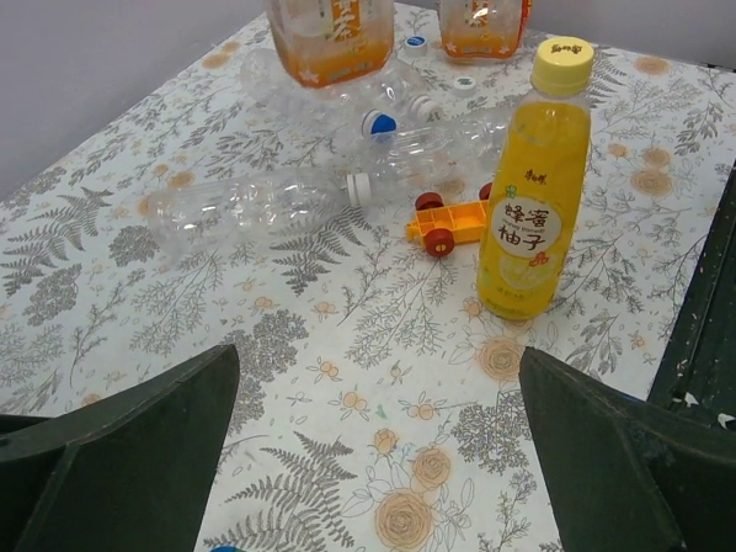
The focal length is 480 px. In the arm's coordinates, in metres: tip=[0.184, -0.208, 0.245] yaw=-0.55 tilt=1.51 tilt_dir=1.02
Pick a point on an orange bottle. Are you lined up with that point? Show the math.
Orange bottle: pixel (329, 42)
Going straight down, the gripper lands at: (408, 519)
Gap right in the picture ≈ -0.047 m
Gap up in the picture ≈ 0.312 m
Picture right, in the arm's axes = (cos(yaw), sin(yaw)) = (cos(-0.55), sin(-0.55)) = (0.853, -0.523)
Picture up, in the arm's axes = (-sin(yaw), cos(yaw)) = (0.523, 0.853)
Move = gap right × picture right + gap up × picture up = -0.047 × (0.853, -0.523) + 0.312 × (0.523, 0.853) = (0.123, 0.291) m
New position = tip + move = (0.184, -0.208) + (0.123, 0.291) = (0.307, 0.083) m
Length of the move = √(0.123² + 0.291²) = 0.316 m
Lined up (within 0.02 m)? 0.316 ≥ 0.02, so no
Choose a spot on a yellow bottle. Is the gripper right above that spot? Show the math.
Yellow bottle: pixel (537, 185)
Going straight down, the gripper lands at: (408, 519)
Gap right in the picture ≈ 0.089 m
Gap up in the picture ≈ 0.159 m
Picture right, in the arm's axes = (cos(yaw), sin(yaw)) = (cos(-0.55), sin(-0.55)) = (0.853, -0.523)
Picture up, in the arm's axes = (-sin(yaw), cos(yaw)) = (0.523, 0.853)
Move = gap right × picture right + gap up × picture up = 0.089 × (0.853, -0.523) + 0.159 × (0.523, 0.853) = (0.159, 0.089) m
New position = tip + move = (0.184, -0.208) + (0.159, 0.089) = (0.343, -0.119) m
Length of the move = √(0.159² + 0.089²) = 0.182 m
Lined up (within 0.02 m)? 0.182 ≥ 0.02, so no
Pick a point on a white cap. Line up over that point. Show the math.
White cap: pixel (360, 190)
Going straight down, the gripper lands at: (408, 519)
Gap right in the picture ≈ -0.038 m
Gap up in the picture ≈ 0.283 m
Picture right, in the arm's axes = (cos(yaw), sin(yaw)) = (cos(-0.55), sin(-0.55)) = (0.853, -0.523)
Picture up, in the arm's axes = (-sin(yaw), cos(yaw)) = (0.523, 0.853)
Move = gap right × picture right + gap up × picture up = -0.038 × (0.853, -0.523) + 0.283 × (0.523, 0.853) = (0.116, 0.261) m
New position = tip + move = (0.184, -0.208) + (0.116, 0.261) = (0.300, 0.053) m
Length of the move = √(0.116² + 0.261²) = 0.286 m
Already lined up (within 0.02 m)? 0.286 ≥ 0.02, so no
